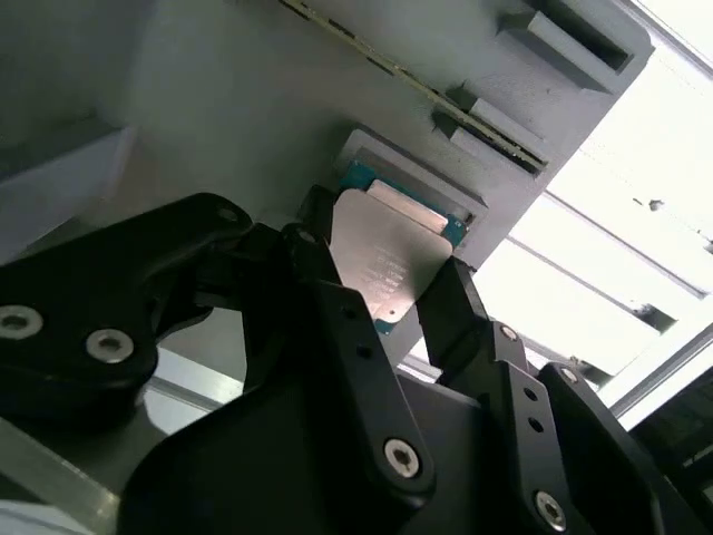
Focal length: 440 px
Of the spot at (421,283) and the spot at (304,454), which is a longer way from the camera?

spot at (421,283)

Need the closer of the spot at (497,147) and the spot at (20,339) to the camera.

spot at (20,339)

Relative to the spot at (57,406), how far back does the spot at (558,49) sit? Give it in metres. Digits only.

0.069

Between the spot at (421,283) and the spot at (304,454), how far is it? Give it in metres. Digits only.

0.093

What distance separates the spot at (341,84) from the camera? Give it in metres. Digits only.

0.151

